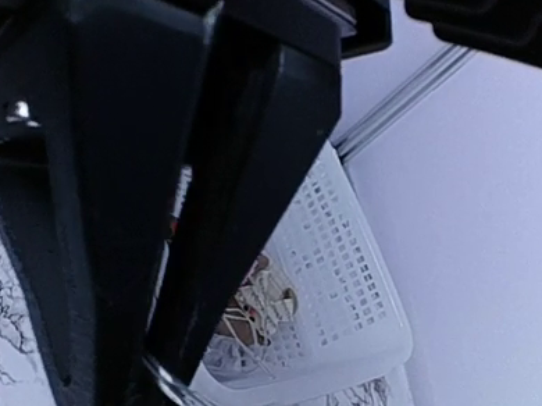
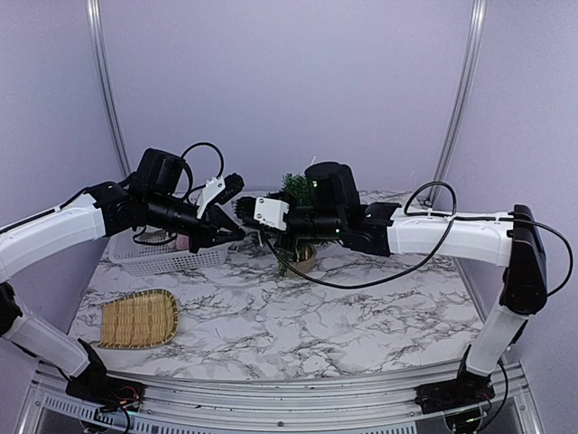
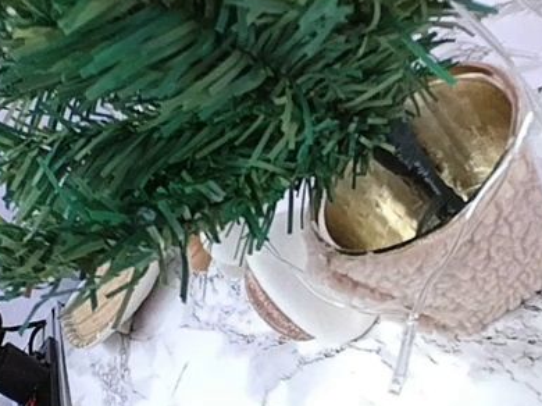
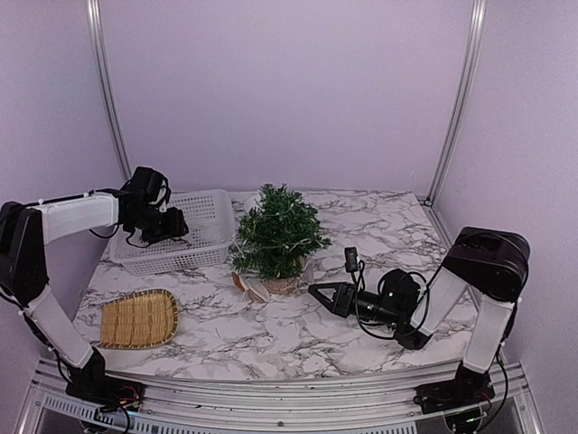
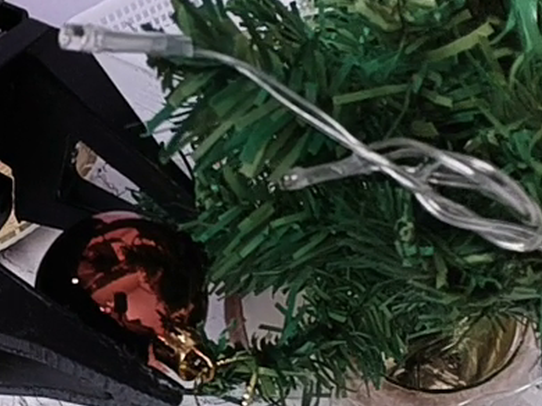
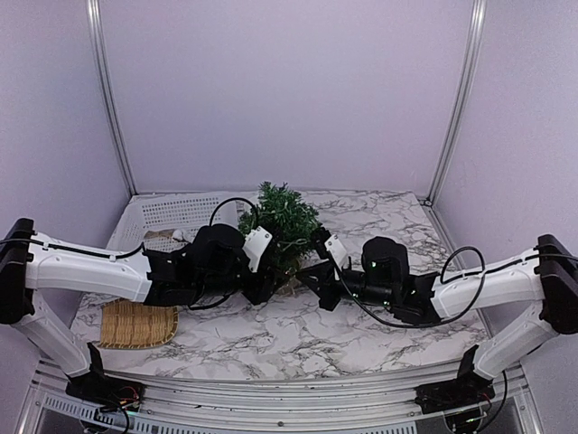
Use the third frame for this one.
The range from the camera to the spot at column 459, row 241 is 13.6 cm.
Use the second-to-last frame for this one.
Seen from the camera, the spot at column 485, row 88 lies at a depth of 8.3 cm.
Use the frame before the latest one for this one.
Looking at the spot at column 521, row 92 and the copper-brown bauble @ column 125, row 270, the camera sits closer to the spot at column 521, row 92.
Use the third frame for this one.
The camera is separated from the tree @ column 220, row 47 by 9.6 cm.
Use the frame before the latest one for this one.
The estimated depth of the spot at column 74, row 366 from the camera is 8.7 cm.
